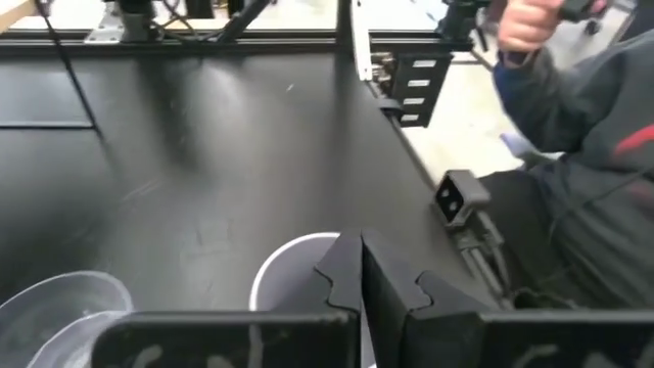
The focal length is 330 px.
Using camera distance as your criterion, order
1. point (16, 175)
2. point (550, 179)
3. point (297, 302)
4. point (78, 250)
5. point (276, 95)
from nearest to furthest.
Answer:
point (297, 302), point (78, 250), point (16, 175), point (276, 95), point (550, 179)

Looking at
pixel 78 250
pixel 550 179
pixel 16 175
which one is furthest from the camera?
pixel 550 179

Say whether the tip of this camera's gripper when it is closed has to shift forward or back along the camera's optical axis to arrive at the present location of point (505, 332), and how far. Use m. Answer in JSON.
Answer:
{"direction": "back", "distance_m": 0.074}

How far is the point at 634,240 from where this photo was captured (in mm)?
492

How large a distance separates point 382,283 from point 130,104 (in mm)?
507

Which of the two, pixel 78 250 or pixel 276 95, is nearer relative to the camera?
pixel 78 250

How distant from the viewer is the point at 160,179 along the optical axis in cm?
36.0

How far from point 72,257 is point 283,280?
20.7 centimetres

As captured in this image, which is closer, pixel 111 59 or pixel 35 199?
pixel 35 199

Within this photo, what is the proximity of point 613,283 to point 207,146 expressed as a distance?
2.128ft

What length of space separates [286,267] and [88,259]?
0.643 ft

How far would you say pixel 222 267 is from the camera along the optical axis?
284 mm

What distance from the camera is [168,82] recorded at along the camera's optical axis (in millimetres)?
513

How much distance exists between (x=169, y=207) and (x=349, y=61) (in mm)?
424

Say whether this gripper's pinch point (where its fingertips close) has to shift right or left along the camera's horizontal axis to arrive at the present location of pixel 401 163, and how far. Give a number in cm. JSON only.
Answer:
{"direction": "right", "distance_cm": 7.6}

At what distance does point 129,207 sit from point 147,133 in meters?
0.13

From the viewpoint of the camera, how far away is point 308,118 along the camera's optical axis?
46.3 centimetres

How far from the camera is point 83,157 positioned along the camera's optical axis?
37.9 cm

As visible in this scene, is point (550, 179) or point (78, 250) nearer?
point (78, 250)

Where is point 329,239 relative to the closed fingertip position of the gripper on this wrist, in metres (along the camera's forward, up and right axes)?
(0.098, -0.014, -0.010)

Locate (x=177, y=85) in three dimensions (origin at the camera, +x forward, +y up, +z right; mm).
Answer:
(511, 158, -237)

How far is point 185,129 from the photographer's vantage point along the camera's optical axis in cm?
43.1

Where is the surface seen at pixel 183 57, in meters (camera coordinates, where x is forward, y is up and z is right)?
(0.578, 0.227, -0.257)

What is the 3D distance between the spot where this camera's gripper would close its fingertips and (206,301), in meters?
0.20

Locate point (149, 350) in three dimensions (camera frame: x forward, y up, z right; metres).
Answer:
(0.036, -0.018, -0.020)

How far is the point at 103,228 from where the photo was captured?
0.30 metres

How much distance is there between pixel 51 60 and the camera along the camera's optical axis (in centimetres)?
54.7
